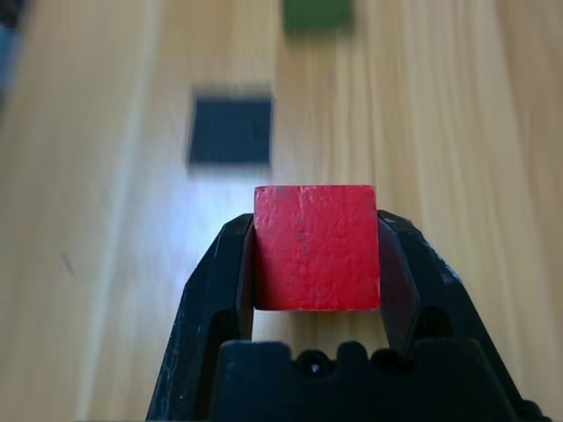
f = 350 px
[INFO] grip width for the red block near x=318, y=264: 4 cm.
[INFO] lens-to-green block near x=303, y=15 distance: 21 cm.
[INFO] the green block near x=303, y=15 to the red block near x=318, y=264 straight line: 17 cm.
